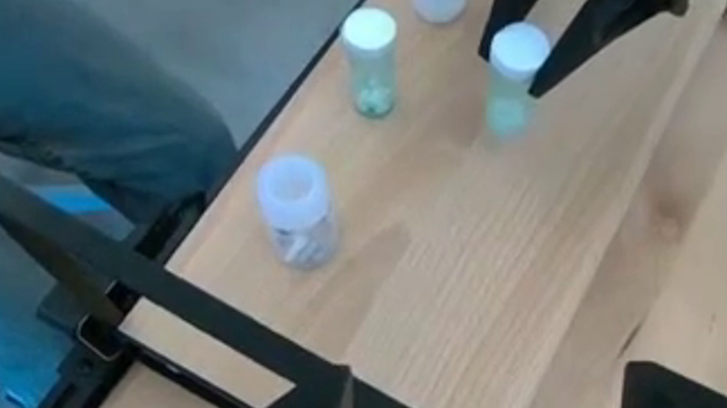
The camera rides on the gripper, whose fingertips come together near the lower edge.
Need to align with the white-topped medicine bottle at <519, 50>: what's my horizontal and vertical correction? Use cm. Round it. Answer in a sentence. Relative to where the gripper currently aims, the white-topped medicine bottle at <519, 50> lies 3 centimetres to the right and 4 centimetres up.
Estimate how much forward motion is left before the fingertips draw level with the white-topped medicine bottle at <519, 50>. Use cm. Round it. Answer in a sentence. The forward distance from the fingertips along the gripper's axis to the white-topped medicine bottle at <519, 50> is 24 centimetres.
